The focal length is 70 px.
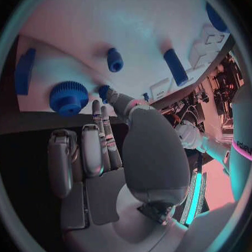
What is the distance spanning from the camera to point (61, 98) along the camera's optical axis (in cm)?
7.6

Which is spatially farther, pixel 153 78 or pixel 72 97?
pixel 153 78

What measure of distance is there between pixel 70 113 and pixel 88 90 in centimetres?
4.5

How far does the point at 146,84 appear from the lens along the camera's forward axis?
152 millimetres

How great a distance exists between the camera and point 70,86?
76 millimetres

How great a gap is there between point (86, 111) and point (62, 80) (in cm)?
11.1

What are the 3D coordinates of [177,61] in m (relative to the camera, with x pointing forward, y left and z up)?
(0.064, -0.062, 0.061)

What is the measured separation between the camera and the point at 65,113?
0.095 meters

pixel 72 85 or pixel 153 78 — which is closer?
pixel 72 85

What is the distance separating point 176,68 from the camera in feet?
0.215

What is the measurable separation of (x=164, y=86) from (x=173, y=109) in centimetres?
165.0

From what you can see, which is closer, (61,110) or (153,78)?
(61,110)

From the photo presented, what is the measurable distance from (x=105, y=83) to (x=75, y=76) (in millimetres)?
49

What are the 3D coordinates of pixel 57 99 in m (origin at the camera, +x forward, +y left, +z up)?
(0.073, 0.093, 0.029)

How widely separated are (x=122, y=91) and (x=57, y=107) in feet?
0.400

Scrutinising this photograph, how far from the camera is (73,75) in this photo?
0.234 ft

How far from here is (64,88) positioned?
7.1 centimetres

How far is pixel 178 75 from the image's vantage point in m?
0.067

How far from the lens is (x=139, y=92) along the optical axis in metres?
0.181

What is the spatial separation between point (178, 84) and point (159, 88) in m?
0.118

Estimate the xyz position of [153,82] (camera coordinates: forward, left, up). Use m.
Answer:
(0.150, -0.061, 0.077)
